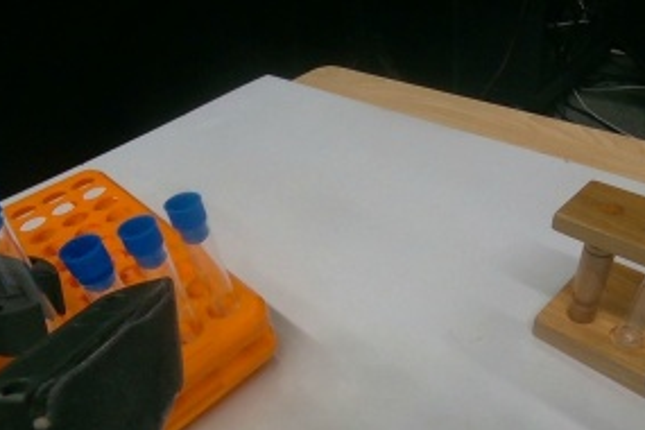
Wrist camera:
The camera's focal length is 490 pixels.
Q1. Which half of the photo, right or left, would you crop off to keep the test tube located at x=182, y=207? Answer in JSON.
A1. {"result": "right"}

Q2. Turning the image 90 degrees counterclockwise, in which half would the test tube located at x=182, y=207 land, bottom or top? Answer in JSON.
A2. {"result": "bottom"}

